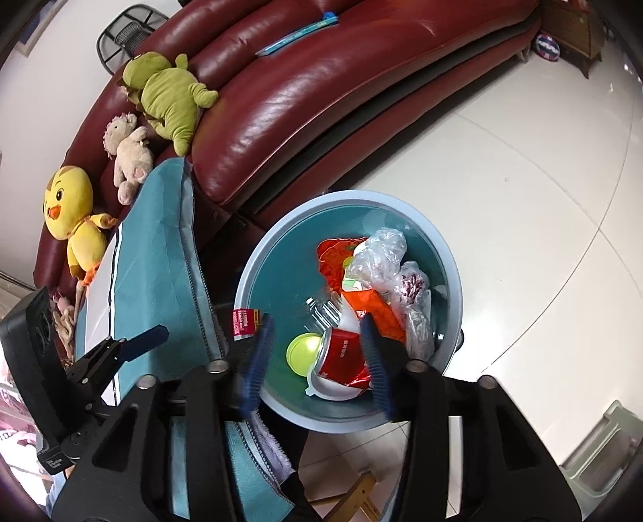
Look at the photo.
<question>Measure how much further back the teal cloth at (157,257) is relative to the red soda can at (346,353). (in centimeters) Round it. Leave out the unit.</question>
<answer>5</answer>
<question>Depth reading at the blue round bin at (450,265) in centimeters? Round it. Leave out the unit.</question>
<answer>17</answer>
<question>Can you estimate how far the lime-green lid at (302,350) is from the teal cloth at (157,257) in centimeters? Round it. Leave out the unit.</question>
<answer>23</answer>
